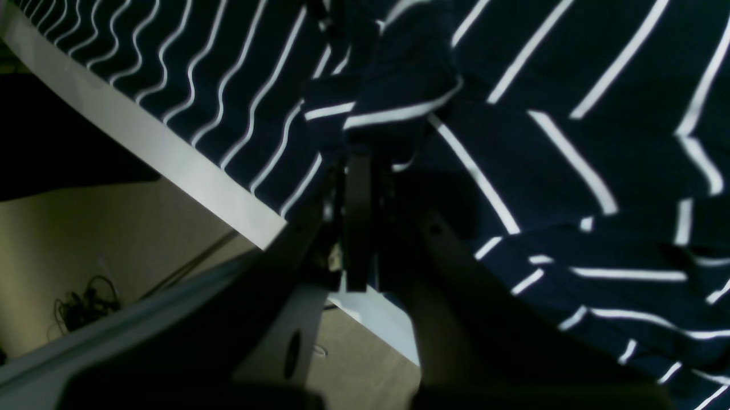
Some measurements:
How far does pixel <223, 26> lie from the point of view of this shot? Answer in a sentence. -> I'd estimate 19.4 cm.
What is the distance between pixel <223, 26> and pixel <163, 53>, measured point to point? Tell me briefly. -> Best guess: 5.8 cm.
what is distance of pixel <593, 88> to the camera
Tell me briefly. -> Depth: 13.9 cm.
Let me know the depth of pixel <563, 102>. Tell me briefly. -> About 14.4 cm.
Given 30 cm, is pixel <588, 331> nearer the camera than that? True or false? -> true
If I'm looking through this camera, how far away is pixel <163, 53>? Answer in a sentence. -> Its depth is about 21.8 cm.
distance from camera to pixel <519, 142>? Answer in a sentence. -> Pixel <519, 142> sits about 14.9 cm away.
